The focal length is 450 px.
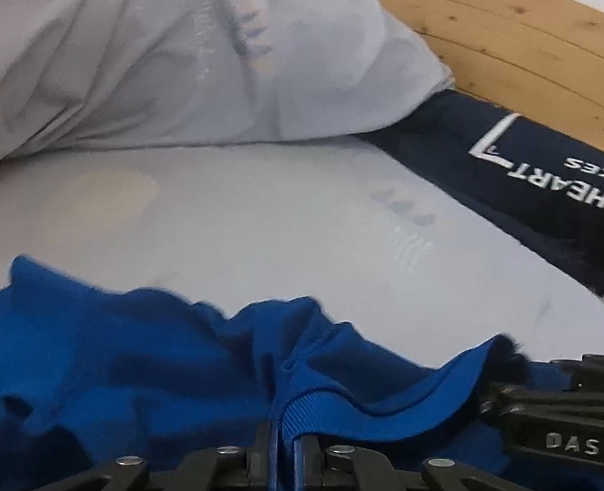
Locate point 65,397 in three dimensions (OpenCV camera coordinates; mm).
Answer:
(-102, 62, 167)

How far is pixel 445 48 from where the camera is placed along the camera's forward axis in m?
0.846

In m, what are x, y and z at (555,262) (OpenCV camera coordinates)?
(0.301, 0.010, 0.476)

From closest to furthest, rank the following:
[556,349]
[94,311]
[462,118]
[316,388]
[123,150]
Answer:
[316,388]
[94,311]
[556,349]
[123,150]
[462,118]

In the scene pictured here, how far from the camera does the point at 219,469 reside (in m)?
0.087

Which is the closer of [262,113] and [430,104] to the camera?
[262,113]

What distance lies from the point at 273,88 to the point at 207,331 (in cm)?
43.2

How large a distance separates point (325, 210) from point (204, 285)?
0.609 feet

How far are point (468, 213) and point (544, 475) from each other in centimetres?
43.9

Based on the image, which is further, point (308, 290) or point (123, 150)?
point (123, 150)

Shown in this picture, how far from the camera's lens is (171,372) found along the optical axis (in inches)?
7.50

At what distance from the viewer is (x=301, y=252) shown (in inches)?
14.18

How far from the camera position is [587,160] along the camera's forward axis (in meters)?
0.541

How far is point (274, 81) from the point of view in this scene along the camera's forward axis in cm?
56.6

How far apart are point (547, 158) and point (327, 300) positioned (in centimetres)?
44.6

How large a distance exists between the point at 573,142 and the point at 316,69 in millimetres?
395

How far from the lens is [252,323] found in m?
0.217

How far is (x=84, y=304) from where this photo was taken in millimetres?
211

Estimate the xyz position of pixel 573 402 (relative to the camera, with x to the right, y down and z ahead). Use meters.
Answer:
(0.106, 0.056, 0.143)

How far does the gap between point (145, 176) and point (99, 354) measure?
10.74 inches

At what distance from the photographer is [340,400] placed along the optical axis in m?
0.145

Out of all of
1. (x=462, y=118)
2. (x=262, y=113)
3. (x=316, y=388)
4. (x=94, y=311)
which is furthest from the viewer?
(x=462, y=118)

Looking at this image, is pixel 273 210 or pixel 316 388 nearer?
pixel 316 388
